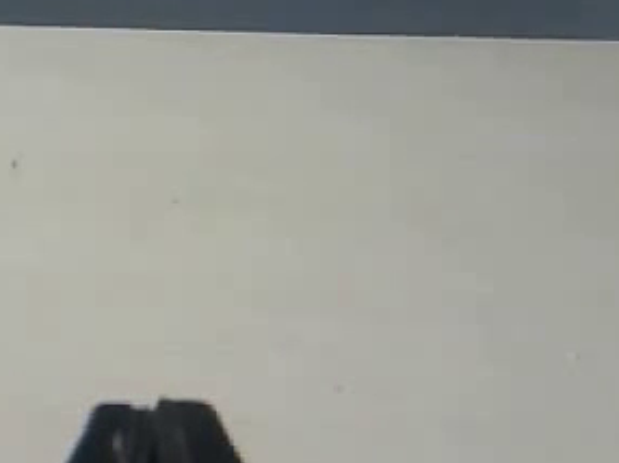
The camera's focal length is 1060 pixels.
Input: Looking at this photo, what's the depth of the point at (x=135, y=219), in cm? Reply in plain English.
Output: 47.8cm.
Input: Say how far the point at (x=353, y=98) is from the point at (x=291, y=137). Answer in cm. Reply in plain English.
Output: Close to 6.0cm.
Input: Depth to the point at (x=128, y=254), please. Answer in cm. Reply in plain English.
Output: Close to 45.4cm.
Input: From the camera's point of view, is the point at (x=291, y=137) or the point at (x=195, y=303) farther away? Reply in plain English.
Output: I'd go with the point at (x=291, y=137).
